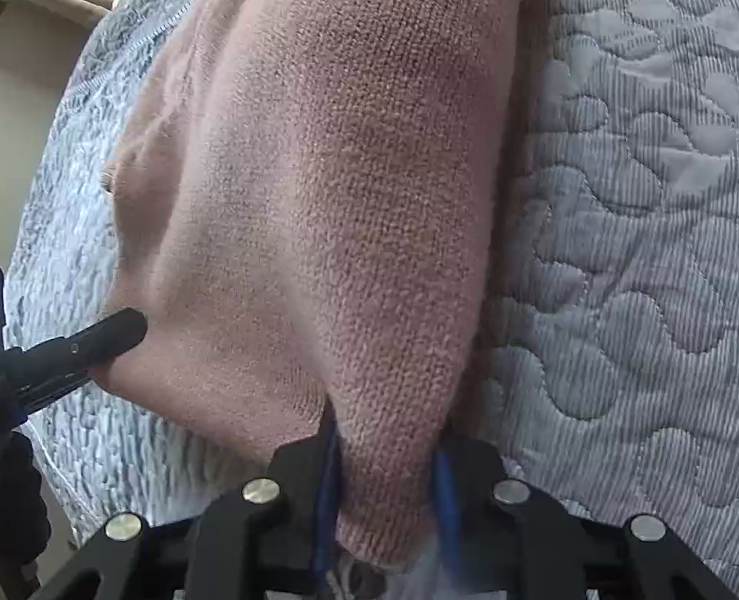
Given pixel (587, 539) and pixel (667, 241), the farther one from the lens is pixel (667, 241).
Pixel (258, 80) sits 13 cm from the camera.
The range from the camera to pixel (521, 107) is 16 cm.
